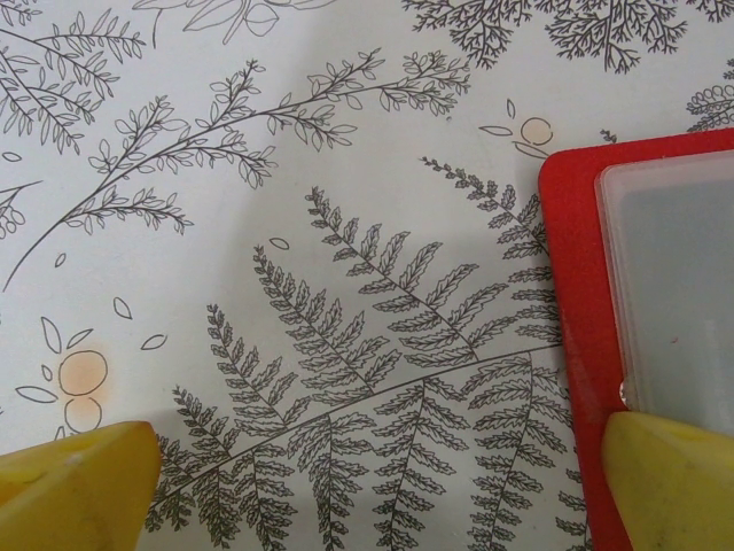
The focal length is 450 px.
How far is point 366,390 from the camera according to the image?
0.335 feet

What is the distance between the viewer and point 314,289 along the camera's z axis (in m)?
0.107

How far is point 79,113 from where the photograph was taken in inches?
4.75

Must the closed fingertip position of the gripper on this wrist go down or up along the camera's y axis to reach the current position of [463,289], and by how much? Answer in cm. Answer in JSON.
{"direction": "up", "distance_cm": 3.1}

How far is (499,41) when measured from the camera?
0.113 m

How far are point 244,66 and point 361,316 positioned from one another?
7.4 centimetres

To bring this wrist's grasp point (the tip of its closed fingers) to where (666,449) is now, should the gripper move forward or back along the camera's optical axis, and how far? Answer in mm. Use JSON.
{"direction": "back", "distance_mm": 20}

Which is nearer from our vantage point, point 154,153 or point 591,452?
point 591,452

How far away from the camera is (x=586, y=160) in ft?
0.322

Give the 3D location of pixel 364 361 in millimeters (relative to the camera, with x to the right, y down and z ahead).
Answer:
(-2, 20, 103)

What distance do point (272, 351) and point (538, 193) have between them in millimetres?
73

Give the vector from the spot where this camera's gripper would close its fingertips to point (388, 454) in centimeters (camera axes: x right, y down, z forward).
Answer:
(0.2, 0.5, 0.6)

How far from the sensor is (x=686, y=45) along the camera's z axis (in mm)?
108

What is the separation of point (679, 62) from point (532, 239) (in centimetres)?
5.7

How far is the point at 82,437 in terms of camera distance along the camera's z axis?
0.274 ft

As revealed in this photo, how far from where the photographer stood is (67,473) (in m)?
0.070

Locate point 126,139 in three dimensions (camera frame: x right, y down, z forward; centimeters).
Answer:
(-6.5, -3.6, 11.8)

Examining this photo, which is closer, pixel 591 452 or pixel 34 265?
pixel 591 452

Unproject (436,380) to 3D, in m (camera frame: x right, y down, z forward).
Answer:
(0.015, 0.024, 0.101)

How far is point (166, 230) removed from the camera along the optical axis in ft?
0.370

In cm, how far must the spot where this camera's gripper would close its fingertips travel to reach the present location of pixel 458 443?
1.8

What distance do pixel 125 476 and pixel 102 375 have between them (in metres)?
0.034

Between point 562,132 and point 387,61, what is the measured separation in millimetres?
47
